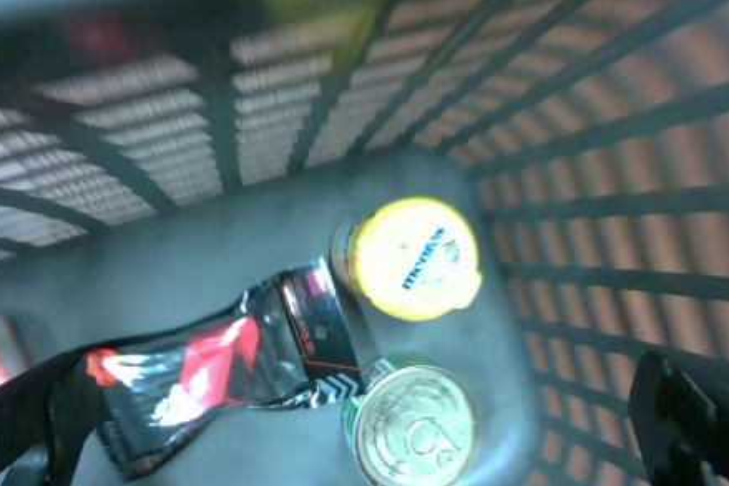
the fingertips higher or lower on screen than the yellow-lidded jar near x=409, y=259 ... lower
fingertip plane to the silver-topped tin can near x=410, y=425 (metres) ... 0.147
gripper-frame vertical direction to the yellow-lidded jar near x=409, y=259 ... down
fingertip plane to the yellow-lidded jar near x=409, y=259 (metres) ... 0.132
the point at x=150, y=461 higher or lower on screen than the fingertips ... lower
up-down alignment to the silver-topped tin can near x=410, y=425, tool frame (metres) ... down: 0.185
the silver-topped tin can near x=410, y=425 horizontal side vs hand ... right
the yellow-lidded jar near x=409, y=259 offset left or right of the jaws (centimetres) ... right: 2.1
